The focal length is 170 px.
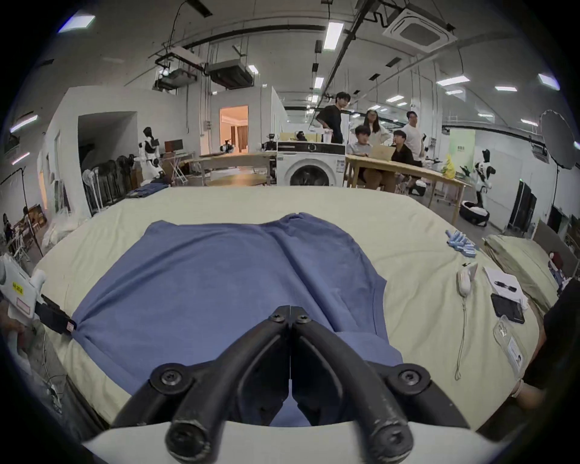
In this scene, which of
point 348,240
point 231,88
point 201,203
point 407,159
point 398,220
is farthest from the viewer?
point 231,88

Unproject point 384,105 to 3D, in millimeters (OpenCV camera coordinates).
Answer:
(4431, -5967, 5824)

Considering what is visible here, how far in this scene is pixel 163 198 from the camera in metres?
0.803

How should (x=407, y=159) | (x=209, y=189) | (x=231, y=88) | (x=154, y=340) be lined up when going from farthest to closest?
(x=231, y=88) → (x=407, y=159) → (x=209, y=189) → (x=154, y=340)

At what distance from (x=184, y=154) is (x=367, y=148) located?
5006 millimetres

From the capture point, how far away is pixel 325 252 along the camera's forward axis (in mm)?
374

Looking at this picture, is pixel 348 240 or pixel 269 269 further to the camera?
pixel 348 240

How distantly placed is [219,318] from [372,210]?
26.66 inches

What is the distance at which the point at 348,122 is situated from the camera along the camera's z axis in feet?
21.754

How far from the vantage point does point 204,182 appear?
175.7 cm

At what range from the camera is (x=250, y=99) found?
4832 mm

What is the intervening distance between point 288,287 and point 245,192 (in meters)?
0.692

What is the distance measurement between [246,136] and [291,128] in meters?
2.640

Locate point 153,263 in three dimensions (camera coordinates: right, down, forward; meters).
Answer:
(-0.318, 0.072, 0.315)

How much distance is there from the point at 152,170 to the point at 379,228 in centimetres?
417.8

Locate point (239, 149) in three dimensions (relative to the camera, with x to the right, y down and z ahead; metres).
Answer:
(-1.964, -3.205, 5.983)

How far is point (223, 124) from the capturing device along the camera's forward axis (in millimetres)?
5412

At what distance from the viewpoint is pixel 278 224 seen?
44.6 cm

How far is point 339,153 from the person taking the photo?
1313mm

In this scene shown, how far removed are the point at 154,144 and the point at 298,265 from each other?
4157 mm

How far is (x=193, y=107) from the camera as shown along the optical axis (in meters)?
4.307

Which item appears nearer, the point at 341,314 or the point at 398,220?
the point at 341,314
